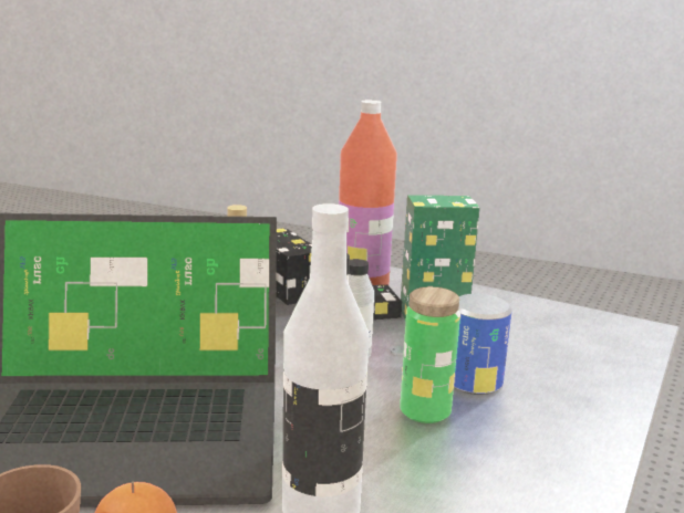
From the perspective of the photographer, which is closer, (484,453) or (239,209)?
(484,453)

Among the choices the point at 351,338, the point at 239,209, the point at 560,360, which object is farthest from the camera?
the point at 239,209

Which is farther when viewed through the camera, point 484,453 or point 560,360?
point 560,360

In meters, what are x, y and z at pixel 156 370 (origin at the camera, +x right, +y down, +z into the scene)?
(-0.227, 0.140, 0.944)

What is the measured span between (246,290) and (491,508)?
0.390 m

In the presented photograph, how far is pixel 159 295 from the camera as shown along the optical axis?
0.948 metres

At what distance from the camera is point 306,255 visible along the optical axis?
47.39 inches

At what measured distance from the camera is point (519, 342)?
1.117 metres

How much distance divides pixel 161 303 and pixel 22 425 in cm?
20.7

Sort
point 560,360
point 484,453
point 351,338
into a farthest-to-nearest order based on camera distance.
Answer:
point 560,360
point 484,453
point 351,338

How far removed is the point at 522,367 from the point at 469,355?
5.14 inches

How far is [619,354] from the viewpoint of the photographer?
1090mm

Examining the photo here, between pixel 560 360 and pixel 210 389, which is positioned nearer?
pixel 210 389

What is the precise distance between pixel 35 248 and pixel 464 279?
0.591 metres

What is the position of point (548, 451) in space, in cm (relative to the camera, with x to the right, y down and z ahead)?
(22.8, 21.6, 85.4)

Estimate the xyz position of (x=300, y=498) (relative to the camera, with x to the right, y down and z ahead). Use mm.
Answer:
(-38, 222, 708)

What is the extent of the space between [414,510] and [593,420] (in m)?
0.289

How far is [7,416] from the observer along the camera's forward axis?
860 millimetres

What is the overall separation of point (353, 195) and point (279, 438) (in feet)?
1.489

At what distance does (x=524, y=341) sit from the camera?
1.121 meters

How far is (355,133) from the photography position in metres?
1.182

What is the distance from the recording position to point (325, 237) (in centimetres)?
64.4

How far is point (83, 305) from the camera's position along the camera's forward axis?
3.086 feet
